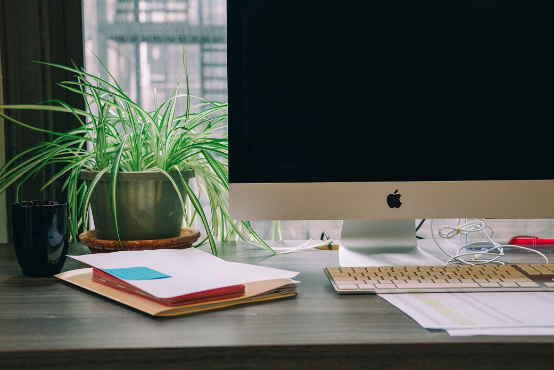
Give the depth of the ceramic plant pot located at (137,205) relative to the camera. I need it in centimetres. Digits only.
116.3
Is the black coffee mug located at (41,236) nearer the camera than the monitor stand located at (381,244), or is it the reverse?
black coffee mug
Looking at this photo, what's the depth of the wooden plant saucer located at (139,244) in centimetres? Digits only.
113.9
Along the viewing direction, how far away is point (15,1) in centimetres? Digits only.
137.0
distance from the monitor stand located at (381,244) to the black coffee mug located at (41,236) in centimetres? Digits only.
58.0
depth check: point (204,312) beyond point (368,148)?
no
